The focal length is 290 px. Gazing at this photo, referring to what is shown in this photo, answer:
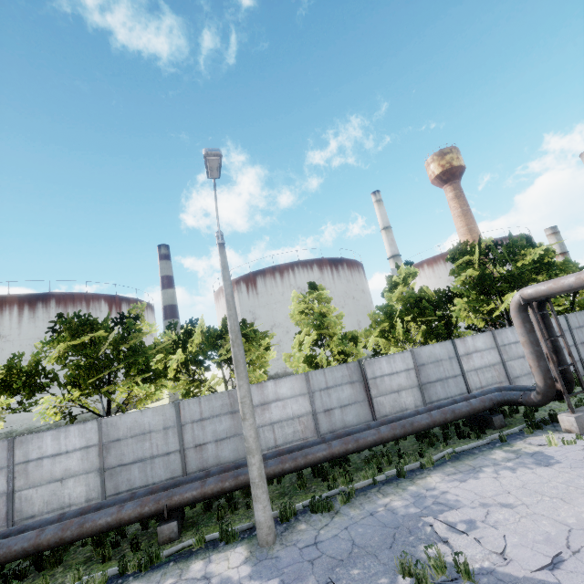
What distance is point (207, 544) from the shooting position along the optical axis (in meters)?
8.20

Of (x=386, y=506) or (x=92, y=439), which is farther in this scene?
(x=92, y=439)

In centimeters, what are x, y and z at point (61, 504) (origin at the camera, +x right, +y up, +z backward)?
(-841, -775, -1066)

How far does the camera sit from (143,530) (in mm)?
9734

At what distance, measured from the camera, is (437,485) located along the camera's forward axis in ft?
28.8

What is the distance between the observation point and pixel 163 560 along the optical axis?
7863 mm

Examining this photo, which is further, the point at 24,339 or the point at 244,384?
the point at 24,339

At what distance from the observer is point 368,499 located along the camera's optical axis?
8805mm

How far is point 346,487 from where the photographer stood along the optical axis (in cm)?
952

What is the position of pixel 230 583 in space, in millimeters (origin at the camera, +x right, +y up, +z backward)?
(-1374, -6502, -6512)

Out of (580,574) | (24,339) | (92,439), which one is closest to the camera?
(580,574)

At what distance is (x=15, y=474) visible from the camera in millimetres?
10578

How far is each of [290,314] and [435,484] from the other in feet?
37.1

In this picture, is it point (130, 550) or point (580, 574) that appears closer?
point (580, 574)

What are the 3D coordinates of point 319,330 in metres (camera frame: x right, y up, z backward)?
(1.55, -2.16, -16.25)

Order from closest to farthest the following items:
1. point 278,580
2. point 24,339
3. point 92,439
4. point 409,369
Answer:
point 278,580
point 92,439
point 409,369
point 24,339

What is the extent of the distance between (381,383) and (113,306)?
274ft

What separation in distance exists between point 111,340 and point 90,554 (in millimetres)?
7519

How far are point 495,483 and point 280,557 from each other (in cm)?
625

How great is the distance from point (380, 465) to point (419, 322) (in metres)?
11.8

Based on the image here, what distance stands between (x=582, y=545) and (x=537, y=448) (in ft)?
16.4

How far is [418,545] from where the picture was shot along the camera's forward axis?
648cm

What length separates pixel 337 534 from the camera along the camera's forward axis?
746 cm
